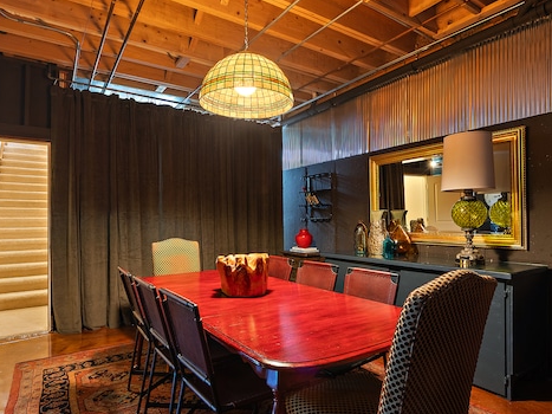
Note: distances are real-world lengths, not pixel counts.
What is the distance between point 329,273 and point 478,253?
46.4 inches

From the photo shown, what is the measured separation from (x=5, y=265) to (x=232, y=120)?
3.86 metres

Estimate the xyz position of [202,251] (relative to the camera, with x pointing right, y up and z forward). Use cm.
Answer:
(-96, -58, 462)

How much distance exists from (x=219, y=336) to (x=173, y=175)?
3.30 metres

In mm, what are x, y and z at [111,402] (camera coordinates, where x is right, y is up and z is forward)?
(-1070, -1275, 2265)

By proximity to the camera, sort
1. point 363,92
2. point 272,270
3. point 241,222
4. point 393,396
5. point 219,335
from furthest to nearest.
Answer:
1. point 241,222
2. point 363,92
3. point 272,270
4. point 219,335
5. point 393,396

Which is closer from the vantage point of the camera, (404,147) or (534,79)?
(534,79)

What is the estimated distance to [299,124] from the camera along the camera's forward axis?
5.12 metres

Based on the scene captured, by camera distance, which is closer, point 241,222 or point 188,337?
point 188,337

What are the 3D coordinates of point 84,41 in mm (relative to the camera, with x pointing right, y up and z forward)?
(-1791, 1536, 3347)

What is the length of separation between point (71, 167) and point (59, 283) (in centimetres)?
123

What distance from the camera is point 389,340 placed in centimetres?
136

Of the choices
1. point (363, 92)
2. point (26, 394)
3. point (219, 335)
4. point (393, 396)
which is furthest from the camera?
point (363, 92)

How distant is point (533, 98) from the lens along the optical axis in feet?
8.57

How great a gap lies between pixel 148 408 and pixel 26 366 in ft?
4.53

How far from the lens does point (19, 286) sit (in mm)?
4752

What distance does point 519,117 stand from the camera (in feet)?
8.82

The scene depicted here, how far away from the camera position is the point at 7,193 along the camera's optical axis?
6.26 m

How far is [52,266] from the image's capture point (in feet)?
12.0

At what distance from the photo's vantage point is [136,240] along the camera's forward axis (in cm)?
413

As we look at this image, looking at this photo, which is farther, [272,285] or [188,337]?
[272,285]

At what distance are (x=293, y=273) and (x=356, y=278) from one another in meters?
1.80

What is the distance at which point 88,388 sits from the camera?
8.06ft
